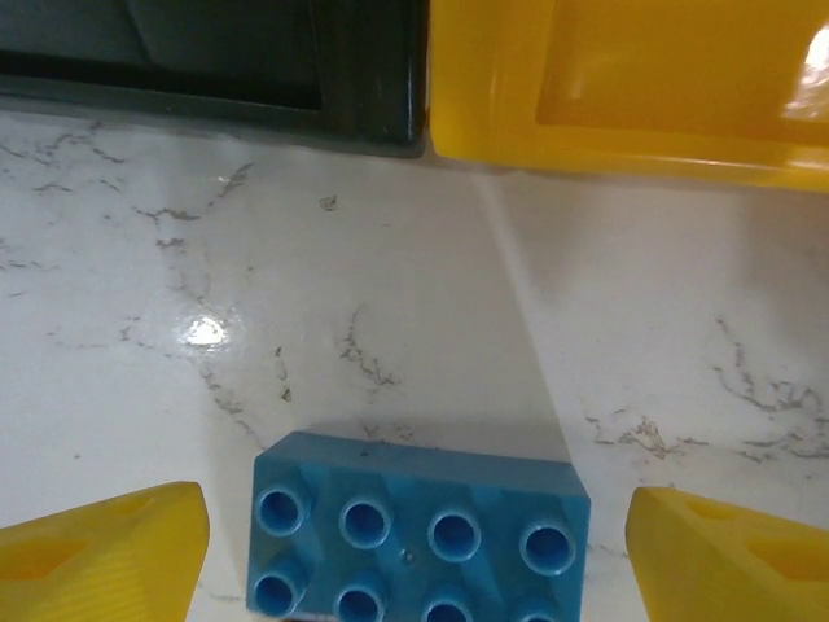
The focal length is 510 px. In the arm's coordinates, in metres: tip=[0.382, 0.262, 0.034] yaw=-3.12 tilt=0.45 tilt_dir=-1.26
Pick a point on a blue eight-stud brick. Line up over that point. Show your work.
Blue eight-stud brick: pixel (422, 531)
Spot straight below the gripper: (417, 512)
Gap right in the picture ~ 0.001 m
Gap up in the picture ~ -0.003 m
Picture right, in the arm's axes = (cos(yaw), sin(yaw)) = (cos(-3.12), sin(-3.12)) = (-1.000, -0.022)
Picture up, in the arm's axes = (-sin(yaw), cos(yaw)) = (0.022, -1.000)
Move = gap right * picture right + gap up * picture up = 0.001 * (-1.000, -0.022) + (-0.003) * (0.022, -1.000) = (-0.001, 0.003) m
Goal = tip + move = (0.382, 0.262) + (-0.001, 0.003) = (0.381, 0.265) m
Length of the move = sqrt((-0.001)**2 + 0.003**2) = 0.003 m
Lined up before moving (within 0.02 m)? 0.003 < 0.02, so yes
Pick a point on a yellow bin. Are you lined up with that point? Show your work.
Yellow bin: pixel (491, 78)
Spot straight below the gripper: (417, 512)
Gap right in the picture ~ 0.013 m
Gap up in the picture ~ 0.068 m
Picture right, in the arm's axes = (cos(yaw), sin(yaw)) = (cos(-3.12), sin(-3.12)) = (-1.000, -0.022)
Picture up, in the arm's axes = (-sin(yaw), cos(yaw)) = (0.022, -1.000)
Move = gap right * picture right + gap up * picture up = 0.013 * (-1.000, -0.022) + 0.068 * (0.022, -1.000) = (-0.012, -0.068) m
Goal = tip + move = (0.382, 0.262) + (-0.012, -0.068) = (0.370, 0.194) m
Length of the move = sqrt((-0.012)**2 + (-0.068)**2) = 0.069 m
Lined up (within 0.02 m)? 0.069 >= 0.02, so no
